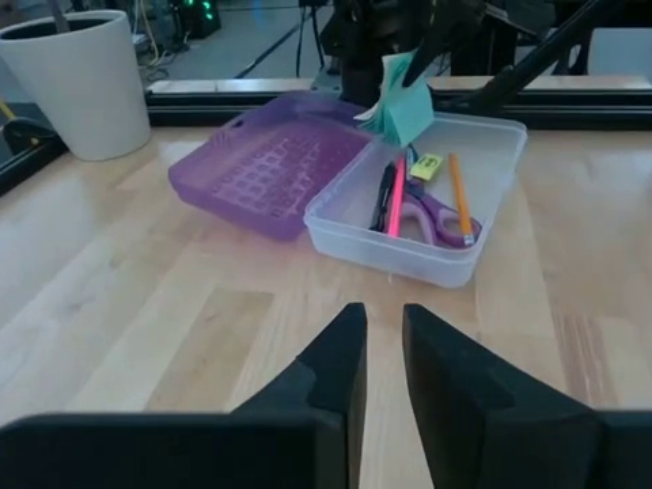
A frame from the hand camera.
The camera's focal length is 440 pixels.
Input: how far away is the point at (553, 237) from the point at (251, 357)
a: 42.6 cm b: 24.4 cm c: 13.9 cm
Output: b
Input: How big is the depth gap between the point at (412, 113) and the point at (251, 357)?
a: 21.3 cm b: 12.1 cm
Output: b
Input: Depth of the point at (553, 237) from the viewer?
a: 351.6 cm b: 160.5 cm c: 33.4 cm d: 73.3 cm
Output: c
